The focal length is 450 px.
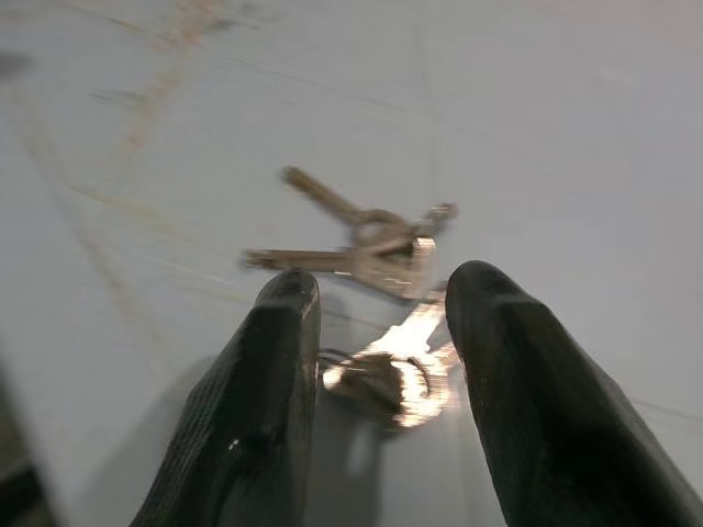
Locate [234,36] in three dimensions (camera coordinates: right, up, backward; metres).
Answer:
(-0.052, 0.098, -0.198)

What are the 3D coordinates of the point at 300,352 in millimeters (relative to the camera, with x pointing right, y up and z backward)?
(-8, -15, -72)

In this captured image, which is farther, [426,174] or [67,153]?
[426,174]

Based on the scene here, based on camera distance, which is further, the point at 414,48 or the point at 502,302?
the point at 414,48

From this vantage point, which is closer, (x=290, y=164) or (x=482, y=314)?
(x=482, y=314)

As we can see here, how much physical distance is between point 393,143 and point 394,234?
0.048 metres

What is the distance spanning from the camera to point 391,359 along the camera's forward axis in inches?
4.84

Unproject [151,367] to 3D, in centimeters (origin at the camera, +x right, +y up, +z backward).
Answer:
(-5.1, -2.8, -11.3)

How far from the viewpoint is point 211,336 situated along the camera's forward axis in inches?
4.74

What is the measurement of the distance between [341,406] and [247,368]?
0.194 feet

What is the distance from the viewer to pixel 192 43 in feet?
0.616

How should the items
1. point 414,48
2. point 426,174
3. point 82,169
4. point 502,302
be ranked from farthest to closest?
point 414,48 > point 426,174 > point 82,169 > point 502,302

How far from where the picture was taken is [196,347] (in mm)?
118

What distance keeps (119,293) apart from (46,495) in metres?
0.049

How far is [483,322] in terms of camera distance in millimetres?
81

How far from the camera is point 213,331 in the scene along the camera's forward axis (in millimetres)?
121

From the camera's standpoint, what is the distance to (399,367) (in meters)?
0.122

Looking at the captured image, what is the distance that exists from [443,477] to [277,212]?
8.9cm

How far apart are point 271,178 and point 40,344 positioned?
3.17 inches

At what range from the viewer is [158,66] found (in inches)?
6.84

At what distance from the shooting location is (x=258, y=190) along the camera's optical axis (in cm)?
14.7

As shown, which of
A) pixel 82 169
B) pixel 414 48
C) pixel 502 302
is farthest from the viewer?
pixel 414 48

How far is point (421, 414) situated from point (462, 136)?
0.126 meters
